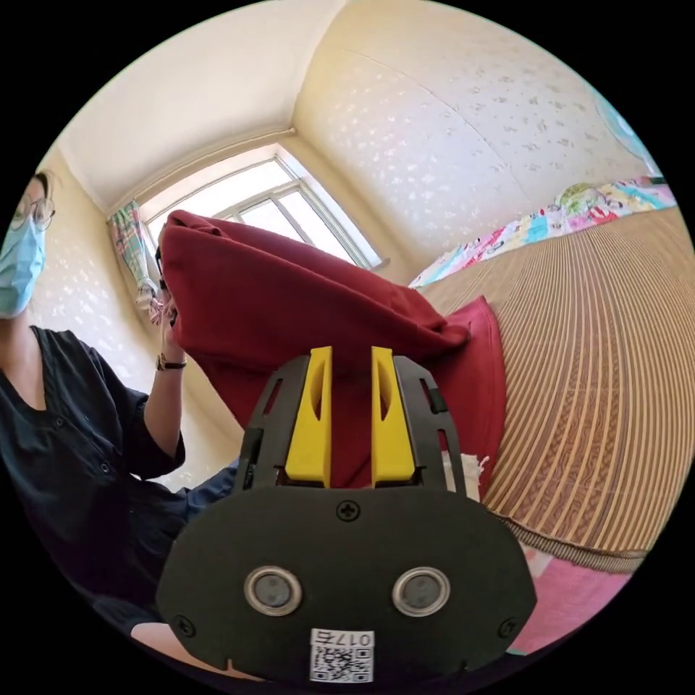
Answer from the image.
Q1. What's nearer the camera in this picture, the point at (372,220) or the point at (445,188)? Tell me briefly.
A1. The point at (445,188).

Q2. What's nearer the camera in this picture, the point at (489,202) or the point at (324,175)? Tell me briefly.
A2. The point at (489,202).

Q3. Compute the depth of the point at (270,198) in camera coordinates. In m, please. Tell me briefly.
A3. 2.47 m or so.

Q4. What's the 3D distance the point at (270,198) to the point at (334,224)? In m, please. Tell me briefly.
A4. Close to 1.14 m.

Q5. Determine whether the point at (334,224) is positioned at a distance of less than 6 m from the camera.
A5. yes

